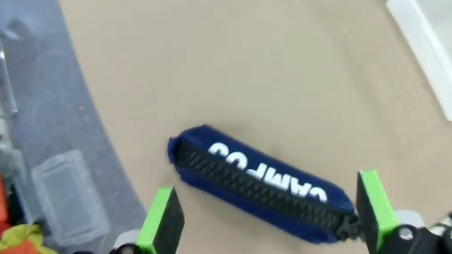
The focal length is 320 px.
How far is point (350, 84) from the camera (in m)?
0.405
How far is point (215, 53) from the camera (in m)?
0.410
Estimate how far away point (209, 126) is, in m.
0.396
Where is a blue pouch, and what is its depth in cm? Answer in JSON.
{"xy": [298, 202], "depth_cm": 29.3}
